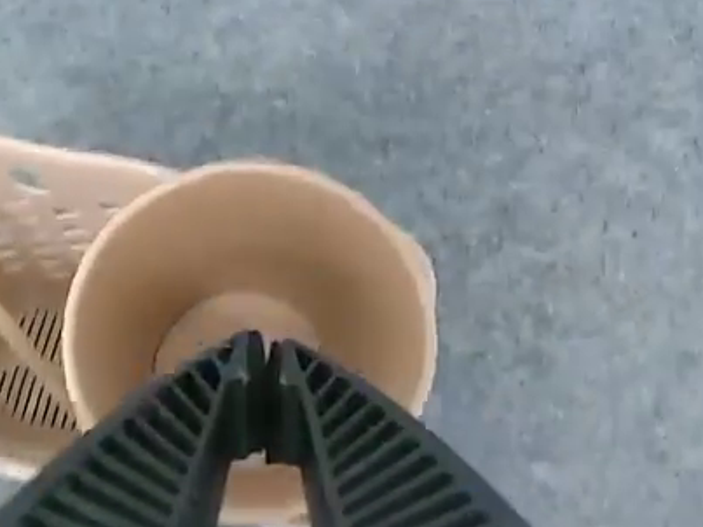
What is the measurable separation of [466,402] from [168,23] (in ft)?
0.747

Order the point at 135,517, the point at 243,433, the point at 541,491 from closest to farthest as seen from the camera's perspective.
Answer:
the point at 135,517 → the point at 243,433 → the point at 541,491

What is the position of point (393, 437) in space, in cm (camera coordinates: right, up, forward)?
(0.6, -2.4, 10.9)

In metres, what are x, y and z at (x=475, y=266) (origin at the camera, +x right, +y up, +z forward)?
(0.057, -0.001, 0.372)

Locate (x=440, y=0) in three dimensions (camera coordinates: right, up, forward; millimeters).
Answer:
(46, 137, 411)

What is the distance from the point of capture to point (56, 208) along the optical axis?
0.761 ft

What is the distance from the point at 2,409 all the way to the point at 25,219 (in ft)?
0.308

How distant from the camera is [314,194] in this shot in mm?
185

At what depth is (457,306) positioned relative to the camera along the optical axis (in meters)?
0.365

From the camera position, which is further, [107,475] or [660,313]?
[660,313]

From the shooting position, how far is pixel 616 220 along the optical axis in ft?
1.289

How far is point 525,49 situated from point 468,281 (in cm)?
13.2

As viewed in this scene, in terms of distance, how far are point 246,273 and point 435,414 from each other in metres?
0.156

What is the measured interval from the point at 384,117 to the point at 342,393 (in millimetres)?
282

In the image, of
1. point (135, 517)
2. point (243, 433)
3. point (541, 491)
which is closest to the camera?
point (135, 517)

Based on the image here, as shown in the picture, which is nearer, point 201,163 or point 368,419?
point 368,419

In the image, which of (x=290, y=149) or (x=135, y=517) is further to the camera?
(x=290, y=149)

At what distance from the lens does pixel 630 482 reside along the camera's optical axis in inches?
14.04

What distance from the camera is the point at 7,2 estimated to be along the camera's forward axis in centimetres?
36.7

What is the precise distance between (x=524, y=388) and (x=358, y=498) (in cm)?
27.5

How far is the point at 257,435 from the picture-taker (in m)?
0.125

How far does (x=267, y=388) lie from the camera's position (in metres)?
0.128

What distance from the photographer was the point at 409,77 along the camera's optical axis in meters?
0.395
